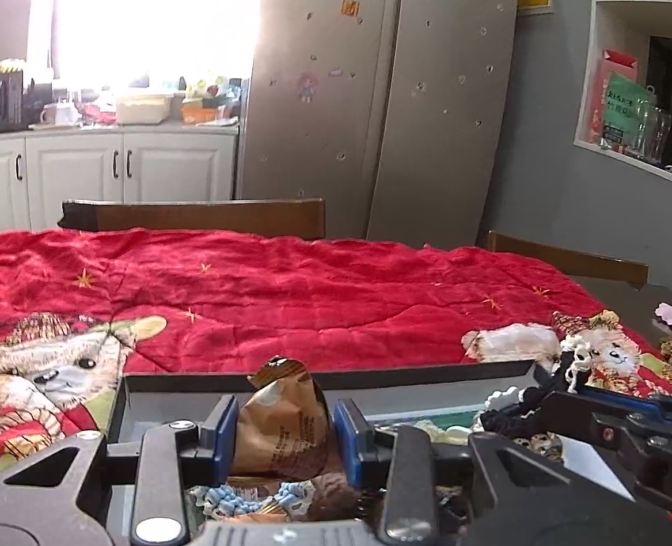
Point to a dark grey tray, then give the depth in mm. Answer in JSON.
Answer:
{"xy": [188, 384], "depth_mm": 247}

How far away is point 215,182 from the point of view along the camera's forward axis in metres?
1.646

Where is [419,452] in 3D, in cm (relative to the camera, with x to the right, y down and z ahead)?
(1.9, 3.9, 8.7)

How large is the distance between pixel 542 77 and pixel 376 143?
685 millimetres

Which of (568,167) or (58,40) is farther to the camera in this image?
(58,40)

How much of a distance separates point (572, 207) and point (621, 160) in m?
0.244

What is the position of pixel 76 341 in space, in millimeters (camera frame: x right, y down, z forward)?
(-214, 55, 307)

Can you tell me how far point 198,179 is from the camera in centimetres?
162.5

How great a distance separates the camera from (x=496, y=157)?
5.193 feet

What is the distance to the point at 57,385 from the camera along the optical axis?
0.844ft

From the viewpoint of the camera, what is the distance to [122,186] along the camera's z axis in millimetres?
1554

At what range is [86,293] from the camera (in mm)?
374

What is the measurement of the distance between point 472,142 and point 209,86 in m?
1.108

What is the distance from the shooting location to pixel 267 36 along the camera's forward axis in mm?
1163

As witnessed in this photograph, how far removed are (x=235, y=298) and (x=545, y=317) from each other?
37.4 centimetres

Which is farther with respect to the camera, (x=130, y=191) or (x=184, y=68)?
(x=184, y=68)

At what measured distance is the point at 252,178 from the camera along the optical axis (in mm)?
1342

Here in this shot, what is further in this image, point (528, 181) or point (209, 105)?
point (209, 105)

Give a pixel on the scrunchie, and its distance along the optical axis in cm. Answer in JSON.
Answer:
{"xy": [574, 367], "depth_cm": 17.2}

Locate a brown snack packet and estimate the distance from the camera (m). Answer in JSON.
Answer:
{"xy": [283, 427], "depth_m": 0.130}
